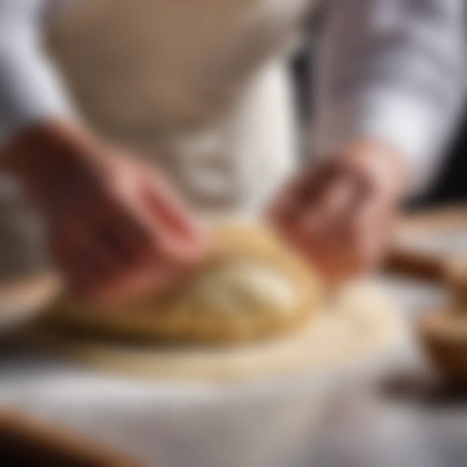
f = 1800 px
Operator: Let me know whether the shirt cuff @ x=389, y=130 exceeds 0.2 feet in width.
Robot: yes
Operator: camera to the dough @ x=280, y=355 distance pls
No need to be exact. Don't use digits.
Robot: four feet
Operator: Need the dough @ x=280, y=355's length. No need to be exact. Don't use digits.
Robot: one foot
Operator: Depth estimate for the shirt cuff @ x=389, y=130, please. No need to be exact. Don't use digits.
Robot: five feet
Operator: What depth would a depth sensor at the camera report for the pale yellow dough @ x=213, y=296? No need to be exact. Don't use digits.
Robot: five feet
